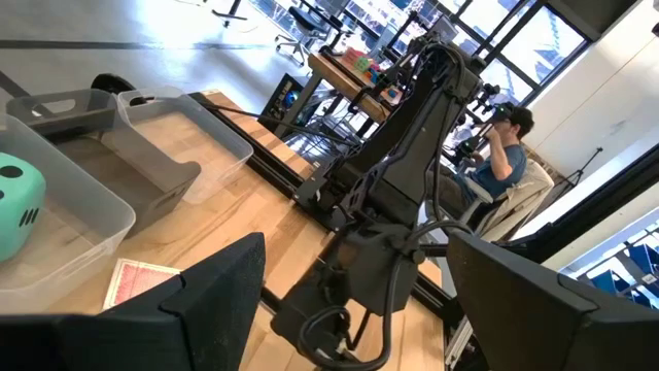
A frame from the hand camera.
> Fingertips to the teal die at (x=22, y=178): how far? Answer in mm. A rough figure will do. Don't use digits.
Three hundred sixty-seven millimetres
